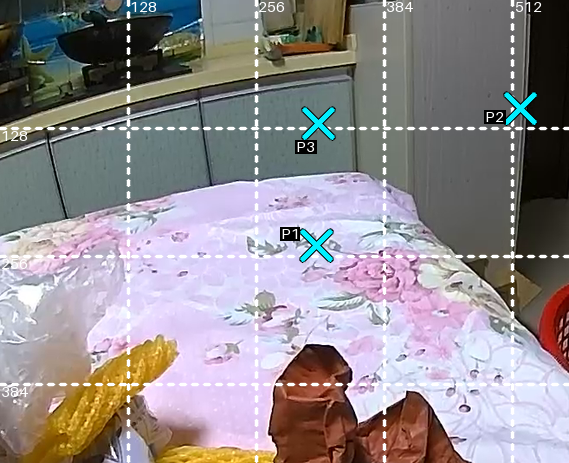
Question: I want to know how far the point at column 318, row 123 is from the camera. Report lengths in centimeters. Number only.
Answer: 132.9

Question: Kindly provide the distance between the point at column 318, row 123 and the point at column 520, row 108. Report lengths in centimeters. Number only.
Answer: 49.0

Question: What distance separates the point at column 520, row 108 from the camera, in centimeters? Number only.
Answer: 115.9

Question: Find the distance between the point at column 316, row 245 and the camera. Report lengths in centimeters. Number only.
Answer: 44.4

